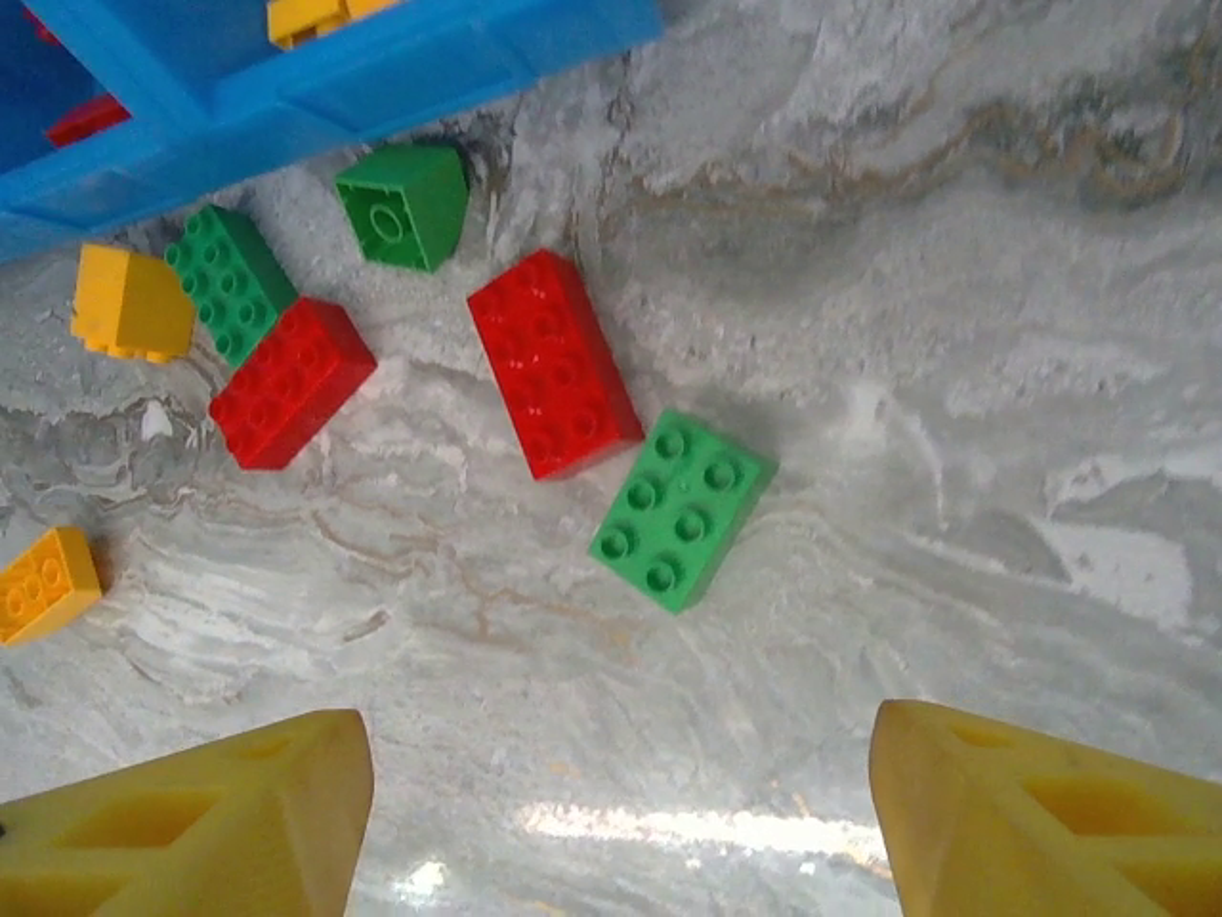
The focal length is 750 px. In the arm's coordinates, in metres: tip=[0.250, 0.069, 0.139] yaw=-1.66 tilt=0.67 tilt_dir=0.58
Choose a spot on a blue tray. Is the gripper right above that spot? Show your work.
Blue tray: pixel (226, 106)
Where the gripper would land: (819, 612)
Offset right in the image ≈ -0.165 m
Offset up in the image ≈ 0.158 m
Image right, in the arm's axes = (cos(yaw), sin(yaw)) = (cos(-1.66), sin(-1.66)) = (-0.089, -0.996)
Image up, in the arm's axes = (-sin(yaw), cos(yaw)) = (0.996, -0.089)
Move = offset right * image right + offset up * image up = -0.165 * (-0.089, -0.996) + 0.158 * (0.996, -0.089) = (0.172, 0.150) m
Goal = tip + move = (0.250, 0.069) + (0.172, 0.150) = (0.422, 0.219) m
Distance to move = sqrt(0.172^2 + 0.150^2) = 0.228 m
Lined up (within 0.02 m)? 0.228 >= 0.02, so no
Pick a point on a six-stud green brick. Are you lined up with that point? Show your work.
Six-stud green brick: pixel (690, 495)
Where the gripper would land: (819, 612)
Offset right in the image ≈ -0.029 m
Offset up in the image ≈ 0.033 m
Image right, in the arm's axes = (cos(yaw), sin(yaw)) = (cos(-1.66), sin(-1.66)) = (-0.089, -0.996)
Image up, in the arm's axes = (-sin(yaw), cos(yaw)) = (0.996, -0.089)
Move = offset right * image right + offset up * image up = -0.029 * (-0.089, -0.996) + 0.033 * (0.996, -0.089) = (0.035, 0.026) m
Goal = tip + move = (0.250, 0.069) + (0.035, 0.026) = (0.285, 0.095) m
Distance to move = sqrt(0.035^2 + 0.026^2) = 0.044 m
Lined up (within 0.02 m)? 0.044 >= 0.02, so no
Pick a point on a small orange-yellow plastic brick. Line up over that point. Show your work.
Small orange-yellow plastic brick: pixel (48, 583)
Where the gripper would land: (819, 612)
Offset right in the image ≈ -0.332 m
Offset up in the image ≈ 0.000 m
Image right, in the arm's axes = (cos(yaw), sin(yaw)) = (cos(-1.66), sin(-1.66)) = (-0.089, -0.996)
Image up, in the arm's axes = (-sin(yaw), cos(yaw)) = (0.996, -0.089)
Move = offset right * image right + offset up * image up = -0.332 * (-0.089, -0.996) + 0.000 * (0.996, -0.089) = (0.030, 0.331) m
Goal = tip + move = (0.250, 0.069) + (0.030, 0.331) = (0.280, 0.400) m
Distance to move = sqrt(0.030^2 + 0.331^2) = 0.332 m
Already lined up (within 0.02 m)? 0.332 >= 0.02, so no
